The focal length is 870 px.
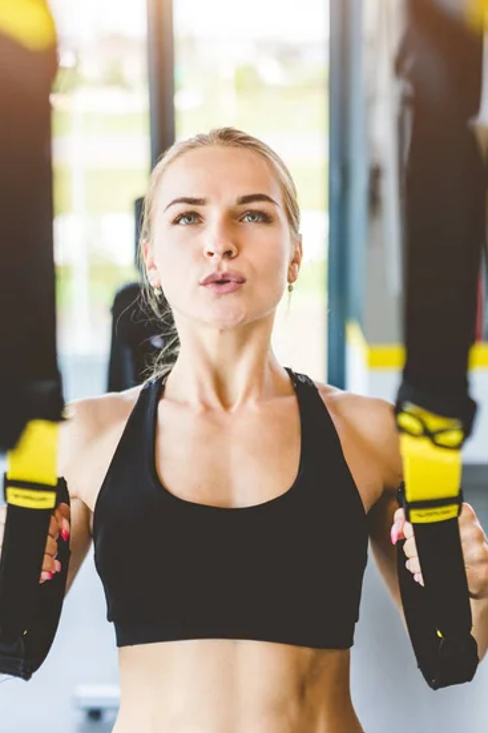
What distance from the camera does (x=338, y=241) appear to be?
4118mm

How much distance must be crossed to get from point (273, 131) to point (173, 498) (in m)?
3.27

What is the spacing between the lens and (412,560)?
2.30 ft

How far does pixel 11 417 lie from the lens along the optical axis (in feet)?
1.82

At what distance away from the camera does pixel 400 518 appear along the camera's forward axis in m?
0.68

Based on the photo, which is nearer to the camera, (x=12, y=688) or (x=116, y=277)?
(x=12, y=688)

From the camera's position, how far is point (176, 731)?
2.73 feet

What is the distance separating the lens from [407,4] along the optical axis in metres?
0.45

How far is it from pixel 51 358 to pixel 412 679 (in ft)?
6.54

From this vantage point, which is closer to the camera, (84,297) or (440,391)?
(440,391)

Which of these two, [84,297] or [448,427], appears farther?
[84,297]

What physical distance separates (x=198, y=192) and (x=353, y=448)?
290 mm

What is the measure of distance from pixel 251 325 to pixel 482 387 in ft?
9.60

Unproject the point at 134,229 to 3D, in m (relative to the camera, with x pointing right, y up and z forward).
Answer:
(-0.18, 0.23, 1.46)

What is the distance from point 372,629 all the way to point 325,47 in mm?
2552

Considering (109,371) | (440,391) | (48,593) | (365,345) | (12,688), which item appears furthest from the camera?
(365,345)

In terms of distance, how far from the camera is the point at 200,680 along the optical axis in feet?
2.71

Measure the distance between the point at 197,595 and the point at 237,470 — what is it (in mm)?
128

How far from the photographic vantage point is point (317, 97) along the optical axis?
3.91 metres

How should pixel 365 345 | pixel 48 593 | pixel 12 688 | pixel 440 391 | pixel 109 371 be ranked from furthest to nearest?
pixel 365 345 > pixel 12 688 > pixel 109 371 > pixel 48 593 > pixel 440 391

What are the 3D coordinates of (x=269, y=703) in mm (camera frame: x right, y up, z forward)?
(24, -317, 827)

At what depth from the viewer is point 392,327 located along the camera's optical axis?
3492mm

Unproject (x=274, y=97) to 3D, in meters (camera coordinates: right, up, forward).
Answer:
(0.14, 1.19, 3.86)
